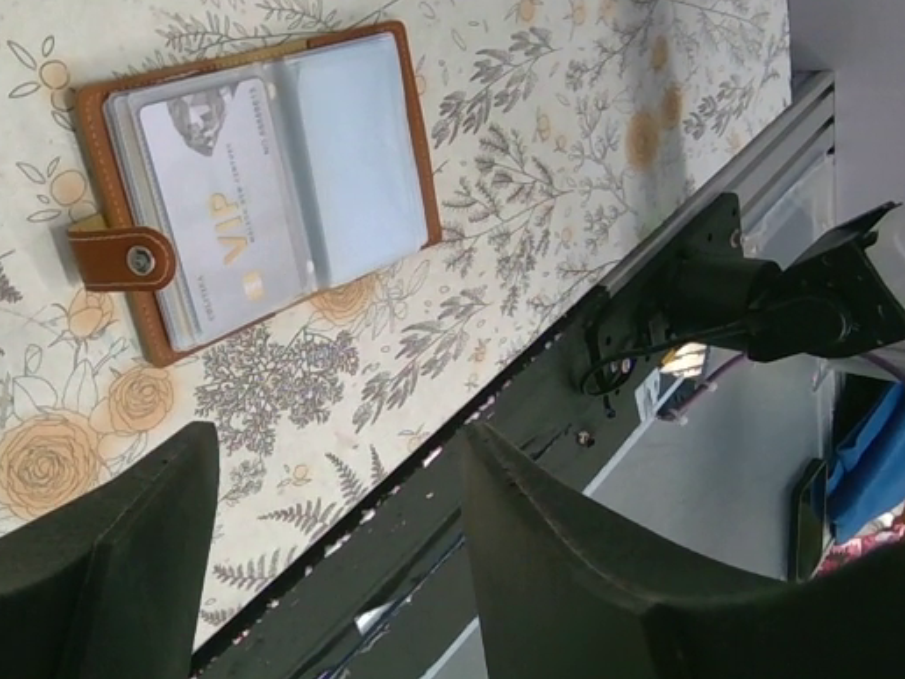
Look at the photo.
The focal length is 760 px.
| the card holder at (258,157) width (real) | 0.099 m. |
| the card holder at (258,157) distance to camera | 0.289 m. |
